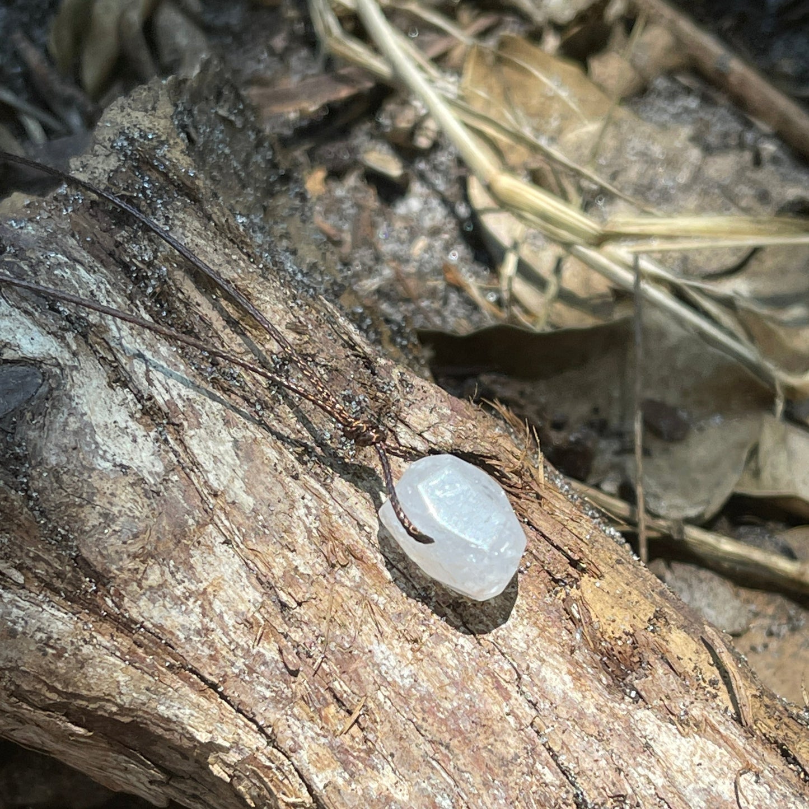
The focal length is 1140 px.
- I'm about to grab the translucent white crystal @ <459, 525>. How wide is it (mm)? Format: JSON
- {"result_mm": 18}
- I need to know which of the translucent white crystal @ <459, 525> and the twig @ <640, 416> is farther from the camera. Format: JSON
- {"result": "twig"}
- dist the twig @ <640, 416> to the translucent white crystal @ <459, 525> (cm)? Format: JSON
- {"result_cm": 5.4}
